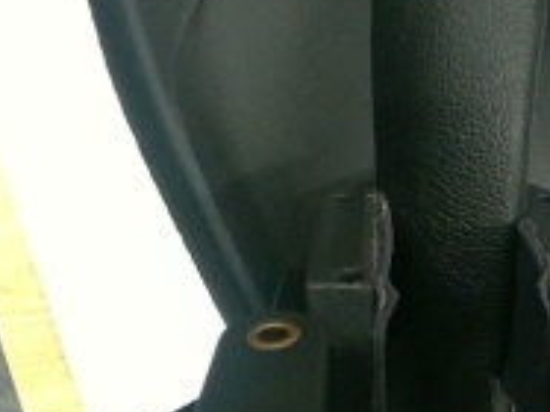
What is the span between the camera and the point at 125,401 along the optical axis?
1.068 feet

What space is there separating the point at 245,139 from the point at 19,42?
0.832 ft

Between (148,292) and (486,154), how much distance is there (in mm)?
263

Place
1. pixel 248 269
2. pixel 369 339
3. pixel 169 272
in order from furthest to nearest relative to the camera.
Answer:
pixel 169 272 > pixel 248 269 > pixel 369 339

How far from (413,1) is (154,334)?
0.267 m

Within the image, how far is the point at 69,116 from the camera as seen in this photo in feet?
1.121

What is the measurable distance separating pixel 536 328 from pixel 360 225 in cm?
2.8

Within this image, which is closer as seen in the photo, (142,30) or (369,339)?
(369,339)

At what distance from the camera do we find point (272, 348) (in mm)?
72

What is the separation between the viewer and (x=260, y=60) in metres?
0.140

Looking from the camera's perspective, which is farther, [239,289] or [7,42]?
[7,42]

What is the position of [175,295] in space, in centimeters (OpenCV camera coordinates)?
(-4.8, 4.5, 32.8)

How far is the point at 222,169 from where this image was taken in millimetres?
131

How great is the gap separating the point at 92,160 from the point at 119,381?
0.110 metres

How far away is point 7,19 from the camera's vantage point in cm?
34.9

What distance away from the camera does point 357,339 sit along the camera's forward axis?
77 mm

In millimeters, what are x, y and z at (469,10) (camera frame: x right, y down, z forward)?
(27, -28, 87)

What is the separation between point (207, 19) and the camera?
0.453 ft

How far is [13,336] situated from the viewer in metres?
0.352

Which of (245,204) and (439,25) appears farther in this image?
(245,204)

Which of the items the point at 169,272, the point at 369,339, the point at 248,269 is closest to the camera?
the point at 369,339

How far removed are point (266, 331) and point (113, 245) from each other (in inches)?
10.61

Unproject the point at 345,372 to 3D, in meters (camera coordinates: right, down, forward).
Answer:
(0.009, 0.020, 0.078)
